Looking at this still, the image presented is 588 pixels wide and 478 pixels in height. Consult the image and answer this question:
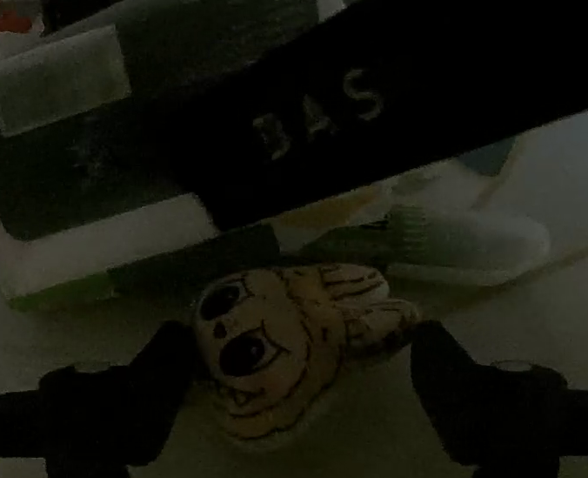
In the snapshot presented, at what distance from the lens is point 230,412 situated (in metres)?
0.126

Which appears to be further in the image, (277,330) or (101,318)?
(101,318)

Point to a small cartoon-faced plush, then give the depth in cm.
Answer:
(275, 349), 12.7 cm

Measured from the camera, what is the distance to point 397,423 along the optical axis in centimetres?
16.1

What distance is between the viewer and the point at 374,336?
13.2cm

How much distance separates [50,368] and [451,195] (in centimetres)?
13.0

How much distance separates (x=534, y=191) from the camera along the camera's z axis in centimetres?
20.9

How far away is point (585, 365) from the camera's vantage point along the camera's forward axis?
17.4 centimetres

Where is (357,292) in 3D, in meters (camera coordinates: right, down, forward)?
(0.013, 0.011, 0.138)

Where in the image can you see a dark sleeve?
(484, 53)

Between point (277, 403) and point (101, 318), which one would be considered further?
point (101, 318)

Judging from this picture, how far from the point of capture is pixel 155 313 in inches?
6.80

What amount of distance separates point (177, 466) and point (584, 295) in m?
0.129

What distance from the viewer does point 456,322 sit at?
7.01 inches

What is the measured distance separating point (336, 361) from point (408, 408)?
45 millimetres

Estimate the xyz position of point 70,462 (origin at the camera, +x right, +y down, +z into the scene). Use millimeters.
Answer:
(-28, 29, 76)

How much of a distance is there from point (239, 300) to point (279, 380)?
1.9cm

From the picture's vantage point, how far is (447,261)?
0.185 metres
